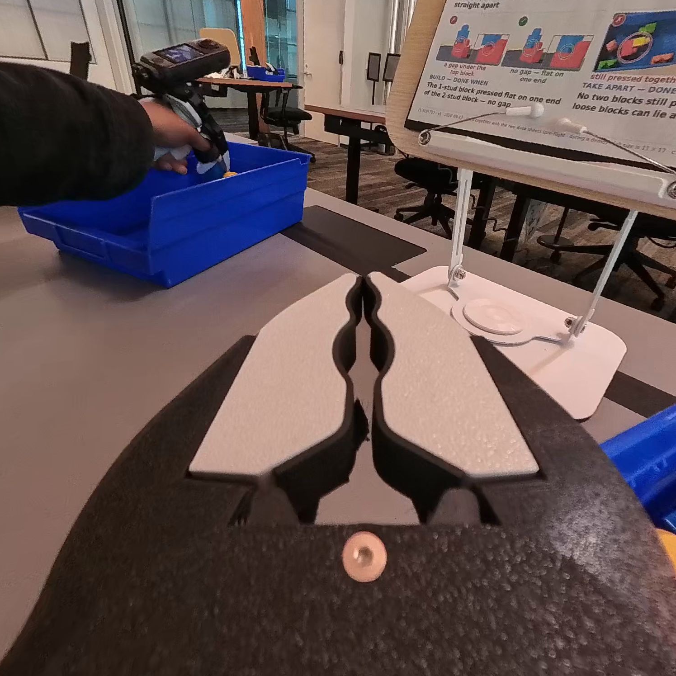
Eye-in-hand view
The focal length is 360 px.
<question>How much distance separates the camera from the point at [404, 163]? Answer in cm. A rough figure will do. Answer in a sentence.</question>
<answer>Relative to the camera, the point at [404, 163] sits at a depth of 220cm.</answer>
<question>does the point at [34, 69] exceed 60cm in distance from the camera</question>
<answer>No.</answer>
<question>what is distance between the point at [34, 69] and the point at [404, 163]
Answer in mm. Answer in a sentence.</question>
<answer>The distance from the point at [34, 69] to the point at [404, 163] is 2203mm.</answer>
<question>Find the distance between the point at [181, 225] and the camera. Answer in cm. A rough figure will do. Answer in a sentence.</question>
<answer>Looking through the camera, the point at [181, 225] is about 37cm away.</answer>
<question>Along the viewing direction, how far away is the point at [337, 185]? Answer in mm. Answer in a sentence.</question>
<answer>The range from the camera to the point at [337, 185] is 3414mm.</answer>
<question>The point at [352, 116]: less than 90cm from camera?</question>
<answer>No.</answer>
